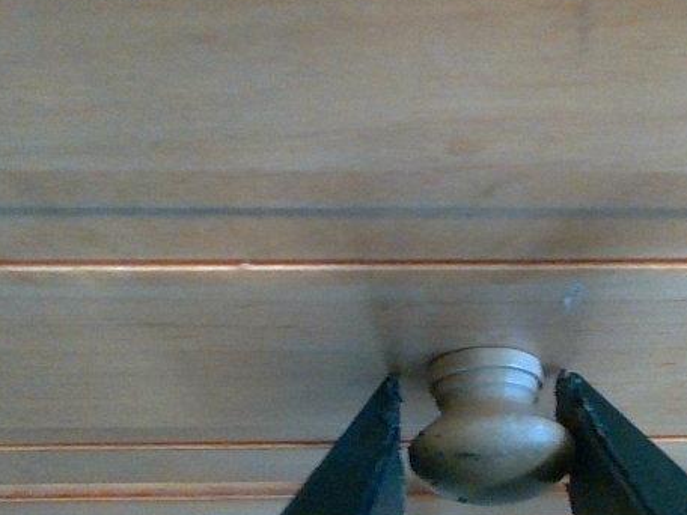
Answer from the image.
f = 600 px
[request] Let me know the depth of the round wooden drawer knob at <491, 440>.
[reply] 8.1 cm
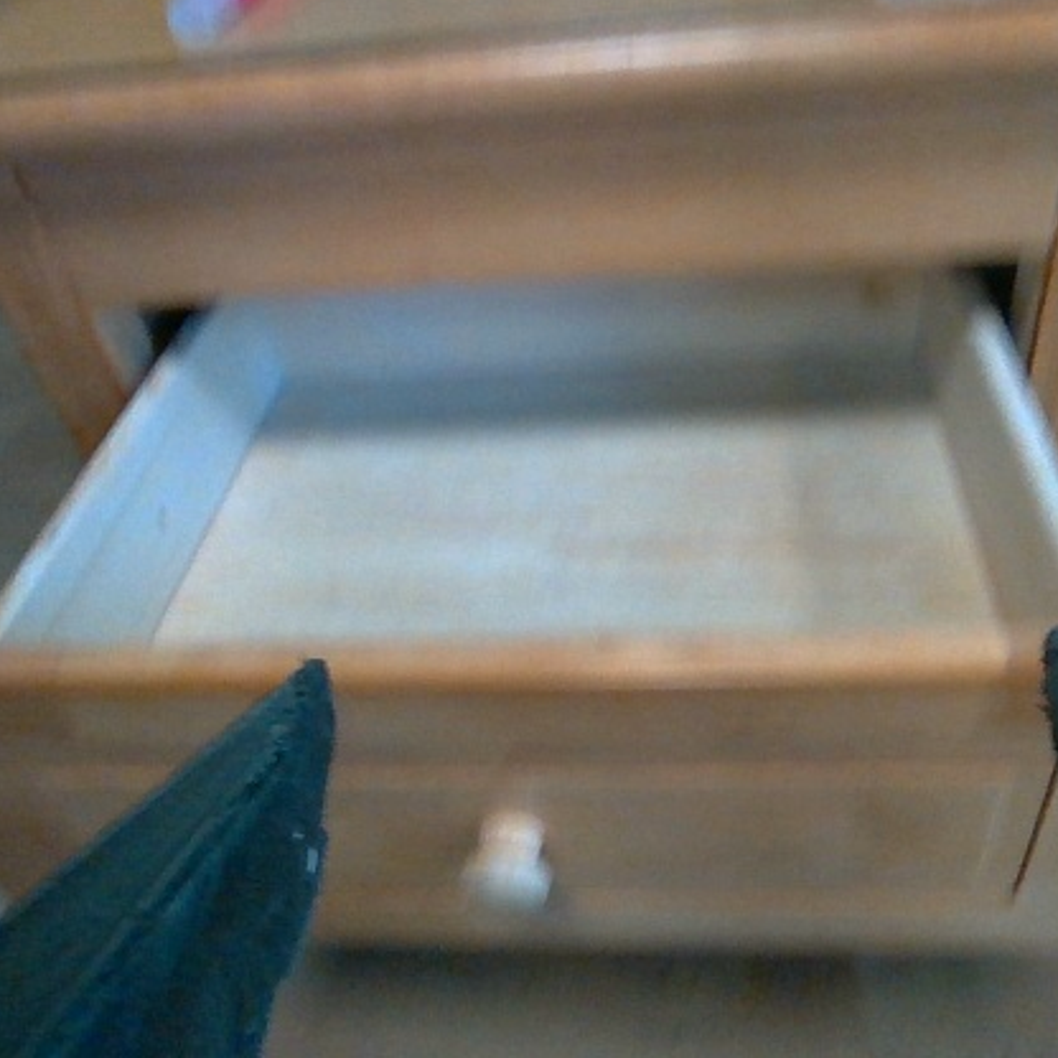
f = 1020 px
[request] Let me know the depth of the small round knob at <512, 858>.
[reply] 28.3 cm
